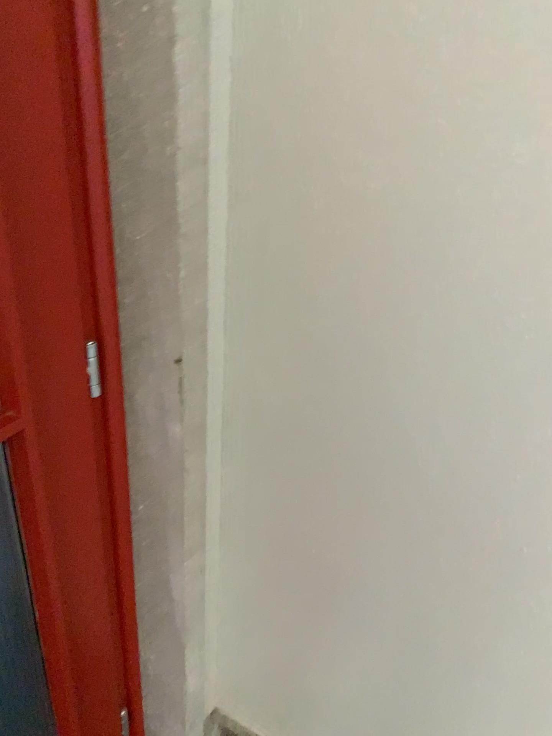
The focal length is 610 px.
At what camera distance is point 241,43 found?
83 cm

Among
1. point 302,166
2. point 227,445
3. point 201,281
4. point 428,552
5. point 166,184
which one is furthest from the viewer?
point 227,445

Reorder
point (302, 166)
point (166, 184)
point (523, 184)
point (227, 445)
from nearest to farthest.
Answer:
1. point (523, 184)
2. point (166, 184)
3. point (302, 166)
4. point (227, 445)

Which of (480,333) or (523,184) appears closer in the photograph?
(523,184)

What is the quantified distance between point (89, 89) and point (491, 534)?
0.83m

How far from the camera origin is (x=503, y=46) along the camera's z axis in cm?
68

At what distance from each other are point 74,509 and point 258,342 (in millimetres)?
392

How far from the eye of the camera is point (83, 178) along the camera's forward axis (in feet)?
2.54

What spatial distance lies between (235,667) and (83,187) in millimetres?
1139

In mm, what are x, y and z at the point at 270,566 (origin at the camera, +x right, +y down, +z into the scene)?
(-9, 411, 1222)

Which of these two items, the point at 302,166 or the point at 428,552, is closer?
the point at 302,166

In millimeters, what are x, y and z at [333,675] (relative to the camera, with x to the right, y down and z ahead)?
(119, 639, 1244)

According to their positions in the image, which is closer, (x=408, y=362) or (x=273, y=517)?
(x=408, y=362)

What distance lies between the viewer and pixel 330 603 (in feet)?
3.85

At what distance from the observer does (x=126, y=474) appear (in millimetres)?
1051

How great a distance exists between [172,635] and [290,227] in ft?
2.74

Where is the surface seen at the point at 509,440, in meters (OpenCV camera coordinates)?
(0.33, 0.11, 0.86)

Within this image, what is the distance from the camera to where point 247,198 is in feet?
3.04

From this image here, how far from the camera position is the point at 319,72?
80 cm

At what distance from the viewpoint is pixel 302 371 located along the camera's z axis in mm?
1001

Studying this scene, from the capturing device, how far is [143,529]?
1103 mm

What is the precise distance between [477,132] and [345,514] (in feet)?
2.14

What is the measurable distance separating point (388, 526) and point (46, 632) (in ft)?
1.88
